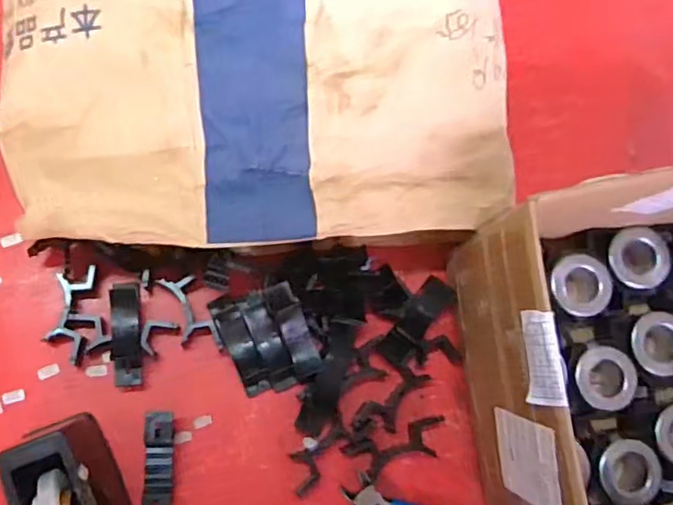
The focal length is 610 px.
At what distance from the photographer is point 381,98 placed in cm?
53.7

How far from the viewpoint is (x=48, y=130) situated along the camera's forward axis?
0.512 m

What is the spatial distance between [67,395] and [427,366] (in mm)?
357

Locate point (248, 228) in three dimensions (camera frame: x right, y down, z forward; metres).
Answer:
(-0.078, -0.019, 0.514)

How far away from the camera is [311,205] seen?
525 millimetres

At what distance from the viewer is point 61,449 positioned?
1.487 feet

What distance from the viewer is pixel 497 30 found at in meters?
0.576

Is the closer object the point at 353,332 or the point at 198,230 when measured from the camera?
the point at 198,230

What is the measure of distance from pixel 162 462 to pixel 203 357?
106 mm

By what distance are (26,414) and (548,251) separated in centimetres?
53.6

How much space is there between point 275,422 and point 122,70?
1.140 feet

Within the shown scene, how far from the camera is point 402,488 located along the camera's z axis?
0.581 metres

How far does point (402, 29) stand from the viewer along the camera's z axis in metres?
0.538

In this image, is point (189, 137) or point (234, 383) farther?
point (234, 383)

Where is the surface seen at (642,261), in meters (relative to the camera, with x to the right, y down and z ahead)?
(0.312, 0.013, 0.671)

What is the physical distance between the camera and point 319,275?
0.572 meters

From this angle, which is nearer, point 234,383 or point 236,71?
point 236,71

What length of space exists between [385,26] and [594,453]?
434mm

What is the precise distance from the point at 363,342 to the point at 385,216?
0.408 ft

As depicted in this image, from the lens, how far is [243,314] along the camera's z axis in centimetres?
56.7

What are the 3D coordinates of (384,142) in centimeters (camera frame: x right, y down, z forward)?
(3.8, -9.3, 54.3)
